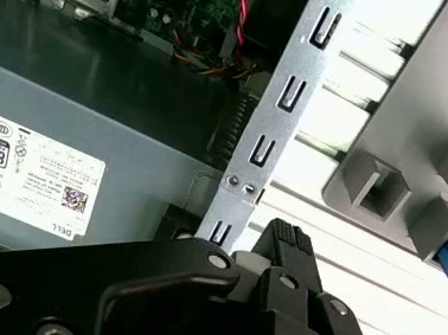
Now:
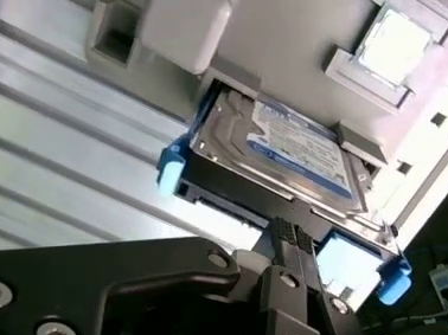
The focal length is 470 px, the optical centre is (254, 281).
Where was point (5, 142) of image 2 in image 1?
hidden
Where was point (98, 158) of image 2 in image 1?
hidden
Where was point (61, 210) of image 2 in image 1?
hidden
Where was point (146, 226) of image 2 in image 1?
hidden
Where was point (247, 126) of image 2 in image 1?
out of view
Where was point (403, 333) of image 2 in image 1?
out of view
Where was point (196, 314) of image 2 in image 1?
on the gripper
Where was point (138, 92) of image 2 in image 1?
[361, 223]
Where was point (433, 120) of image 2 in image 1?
out of view
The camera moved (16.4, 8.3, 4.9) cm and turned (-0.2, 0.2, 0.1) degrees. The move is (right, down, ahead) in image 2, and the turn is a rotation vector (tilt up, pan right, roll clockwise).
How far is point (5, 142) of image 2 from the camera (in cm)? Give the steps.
Same point in image 1: hidden, so can't triangulate
Depth by eye ~ 34.9 cm
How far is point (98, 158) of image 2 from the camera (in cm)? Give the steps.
Same point in image 1: hidden, so can't triangulate
Depth by eye ~ 35.2 cm
